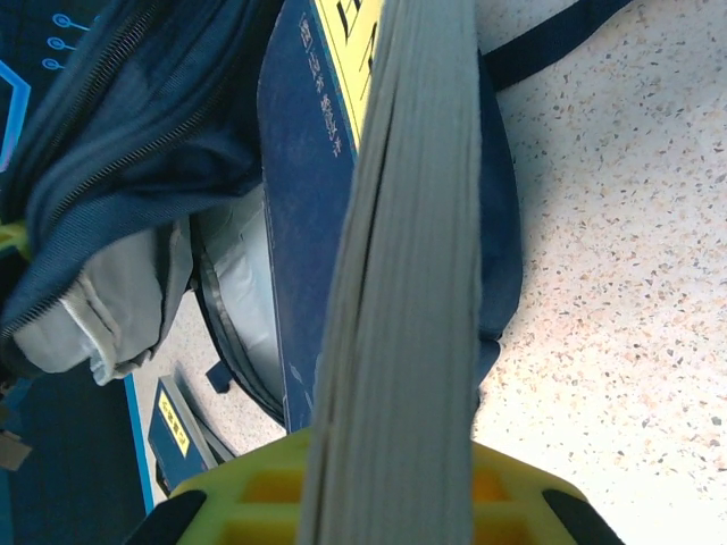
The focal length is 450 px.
Which object, the point at (675, 212) or the point at (17, 107), has more distance to the camera?
=> The point at (17, 107)
The point at (638, 494) — depth? Round it.
=> 22cm
What's the distance to the point at (587, 172) from the camera position? Round it.
=> 23cm
Estimate depth: the point at (169, 343). Round it.
=> 63cm
Which has the larger distance to the camera, the point at (2, 132) or the point at (687, 147)?
=> The point at (2, 132)
